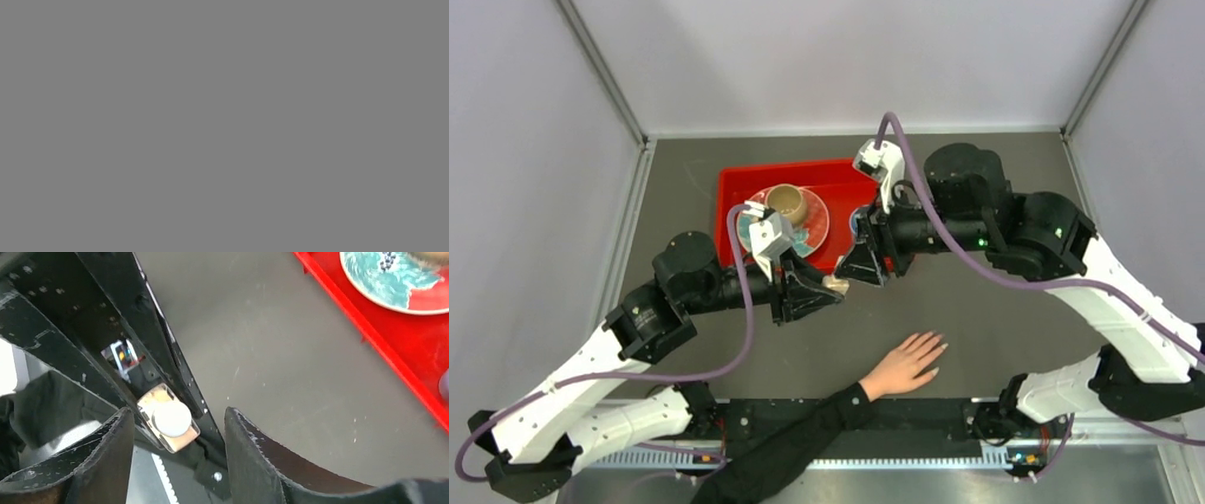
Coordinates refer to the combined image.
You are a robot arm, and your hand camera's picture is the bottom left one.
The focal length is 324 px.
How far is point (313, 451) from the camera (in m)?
0.480
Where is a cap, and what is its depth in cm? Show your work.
Pixel: (172, 418)
Endpoints: (152, 419), (191, 419)
Apparent size = 191 - 152 = 39 px
True size ≈ 2.0 cm
Depth = focal length × true size / apparent size = 324 × 2.0 / 39 = 16.6 cm
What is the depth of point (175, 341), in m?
0.608
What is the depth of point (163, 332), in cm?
17.3
